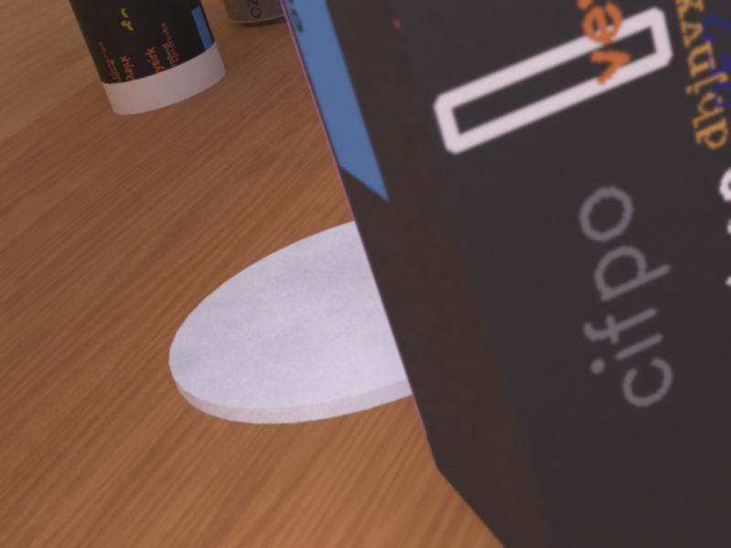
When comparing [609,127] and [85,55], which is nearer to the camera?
[609,127]

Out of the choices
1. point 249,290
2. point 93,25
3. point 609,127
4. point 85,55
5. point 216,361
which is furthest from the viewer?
point 85,55

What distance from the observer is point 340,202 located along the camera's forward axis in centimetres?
39.3

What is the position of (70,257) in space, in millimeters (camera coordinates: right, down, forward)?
(-97, -6, 423)

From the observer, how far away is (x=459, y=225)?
0.164m

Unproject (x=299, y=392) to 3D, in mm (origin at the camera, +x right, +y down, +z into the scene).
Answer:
(-15, 26, 282)

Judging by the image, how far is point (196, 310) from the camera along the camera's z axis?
340 millimetres

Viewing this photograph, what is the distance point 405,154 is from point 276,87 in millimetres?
372

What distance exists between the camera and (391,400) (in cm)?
27.5

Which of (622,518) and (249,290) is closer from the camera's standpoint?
(622,518)

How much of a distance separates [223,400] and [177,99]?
0.301m

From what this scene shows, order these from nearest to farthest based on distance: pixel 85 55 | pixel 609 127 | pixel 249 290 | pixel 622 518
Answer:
pixel 609 127 → pixel 622 518 → pixel 249 290 → pixel 85 55

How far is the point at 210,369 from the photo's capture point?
306mm

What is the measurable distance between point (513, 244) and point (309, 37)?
0.054 metres

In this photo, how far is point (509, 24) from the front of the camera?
15.8 centimetres

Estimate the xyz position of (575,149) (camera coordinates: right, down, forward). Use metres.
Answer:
(0.027, -0.016, 0.167)

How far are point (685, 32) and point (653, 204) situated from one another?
0.023m

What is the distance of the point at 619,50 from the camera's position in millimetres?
164

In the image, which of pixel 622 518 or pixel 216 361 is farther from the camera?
pixel 216 361

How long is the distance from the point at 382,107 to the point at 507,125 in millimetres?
21

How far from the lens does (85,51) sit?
2.629 ft

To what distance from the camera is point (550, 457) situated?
180mm
